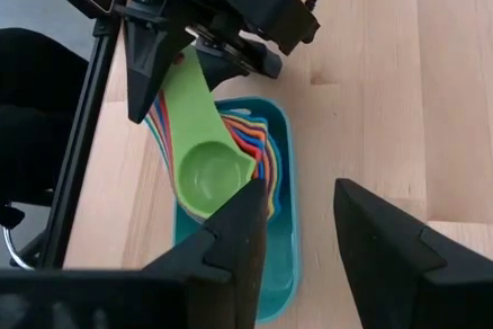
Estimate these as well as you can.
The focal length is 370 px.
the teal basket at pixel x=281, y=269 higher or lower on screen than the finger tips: lower
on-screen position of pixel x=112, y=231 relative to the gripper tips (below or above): below
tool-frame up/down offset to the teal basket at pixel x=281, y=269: down by 15.6 cm
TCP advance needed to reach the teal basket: 14.0 cm
